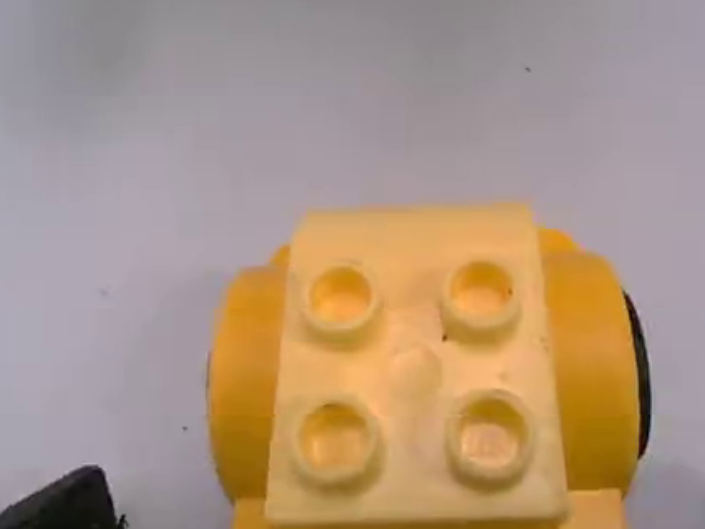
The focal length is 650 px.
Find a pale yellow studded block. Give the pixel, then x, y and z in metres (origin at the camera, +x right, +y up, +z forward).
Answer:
[415,373], at (0.007, -0.013, 0.074)

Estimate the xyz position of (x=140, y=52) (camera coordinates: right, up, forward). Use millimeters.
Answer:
(-53, 54, 171)

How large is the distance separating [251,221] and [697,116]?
0.10m

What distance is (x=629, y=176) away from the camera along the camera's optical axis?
0.13 meters

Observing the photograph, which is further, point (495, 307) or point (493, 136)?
point (493, 136)

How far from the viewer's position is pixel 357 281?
0.263ft

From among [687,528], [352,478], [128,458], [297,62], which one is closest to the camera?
[352,478]

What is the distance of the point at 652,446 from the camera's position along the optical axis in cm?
10.2

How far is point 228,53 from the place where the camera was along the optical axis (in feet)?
0.55

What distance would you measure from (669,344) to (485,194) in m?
0.05

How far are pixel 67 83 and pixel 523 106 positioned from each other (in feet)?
0.37

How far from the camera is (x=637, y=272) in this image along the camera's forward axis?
0.12 m

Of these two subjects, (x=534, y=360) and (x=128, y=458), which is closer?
(x=534, y=360)

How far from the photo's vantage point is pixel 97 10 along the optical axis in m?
0.18

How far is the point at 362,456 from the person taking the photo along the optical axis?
0.233 feet

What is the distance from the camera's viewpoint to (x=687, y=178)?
0.419 ft

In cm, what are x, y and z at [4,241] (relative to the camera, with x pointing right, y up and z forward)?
(-7.3, 0.5, 14.5)

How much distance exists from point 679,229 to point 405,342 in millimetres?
76
